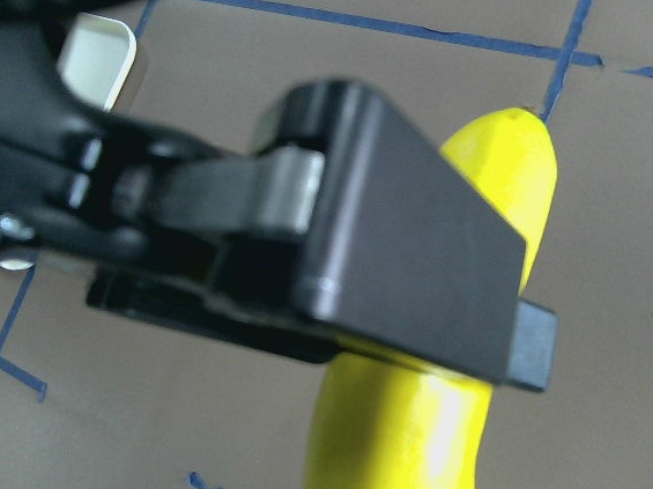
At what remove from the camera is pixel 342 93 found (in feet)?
0.254

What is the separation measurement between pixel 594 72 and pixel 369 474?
36.9 centimetres

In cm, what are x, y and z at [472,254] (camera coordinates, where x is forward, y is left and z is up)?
(9.5, -2.6, -0.2)

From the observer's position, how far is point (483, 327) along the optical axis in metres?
0.099

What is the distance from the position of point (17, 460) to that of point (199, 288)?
1.587ft

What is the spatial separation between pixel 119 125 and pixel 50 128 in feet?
0.039

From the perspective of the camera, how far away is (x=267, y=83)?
47.5cm

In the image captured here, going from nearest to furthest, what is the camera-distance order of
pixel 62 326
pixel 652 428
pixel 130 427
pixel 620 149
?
pixel 652 428 → pixel 620 149 → pixel 130 427 → pixel 62 326

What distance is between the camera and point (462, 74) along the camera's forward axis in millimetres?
415

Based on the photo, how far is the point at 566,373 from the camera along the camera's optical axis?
0.347 meters

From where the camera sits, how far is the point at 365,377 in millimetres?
119

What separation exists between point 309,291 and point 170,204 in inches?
1.50

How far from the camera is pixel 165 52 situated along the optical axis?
523mm

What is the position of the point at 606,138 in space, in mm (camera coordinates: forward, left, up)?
(370, -195, 74)

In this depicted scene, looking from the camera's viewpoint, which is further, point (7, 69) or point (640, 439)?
point (640, 439)

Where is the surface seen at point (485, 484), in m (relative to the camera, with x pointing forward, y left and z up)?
(0.349, -0.104, -0.157)

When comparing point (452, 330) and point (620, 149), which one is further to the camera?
point (620, 149)

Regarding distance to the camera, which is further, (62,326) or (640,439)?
(62,326)

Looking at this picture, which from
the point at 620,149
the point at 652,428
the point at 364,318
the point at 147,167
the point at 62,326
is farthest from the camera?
the point at 62,326

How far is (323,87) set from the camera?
0.079 meters

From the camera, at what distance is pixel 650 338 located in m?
0.336

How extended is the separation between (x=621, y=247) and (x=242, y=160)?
0.339 metres

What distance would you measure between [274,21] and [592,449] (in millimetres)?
424
